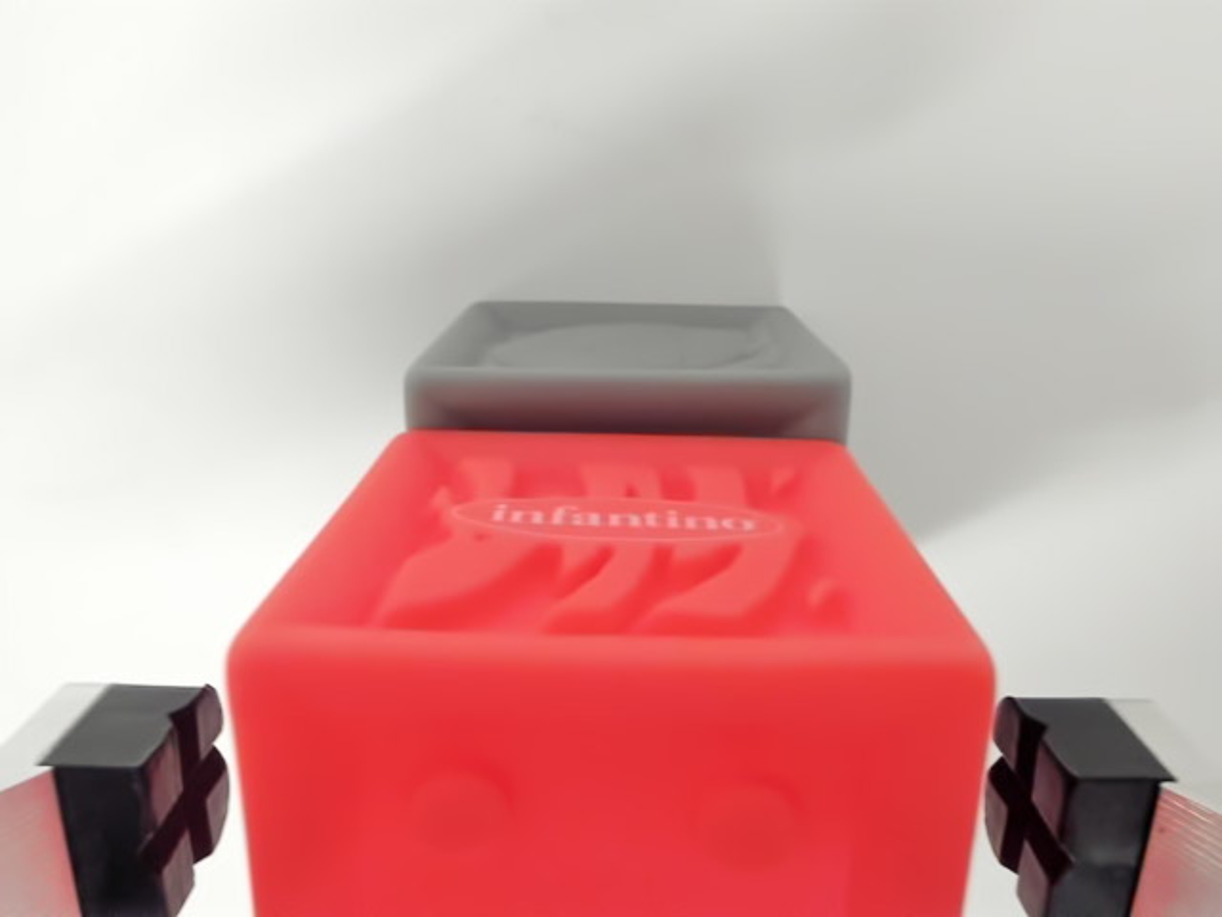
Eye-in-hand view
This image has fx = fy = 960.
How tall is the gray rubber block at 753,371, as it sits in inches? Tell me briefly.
It stands 2.1 in high.

